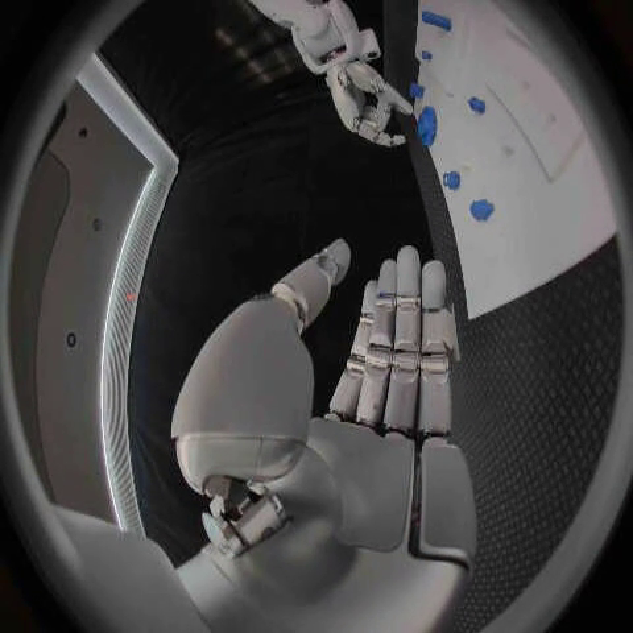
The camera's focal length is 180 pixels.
point (240, 124) vs point (309, 251), which is further away Answer: Point (240, 124).
Depth to point (248, 245), please. Measure in centimetres. Answer: 79.1 centimetres.
Depth estimate for point (297, 186), please. Measure in centimetres. Answer: 81.2 centimetres.
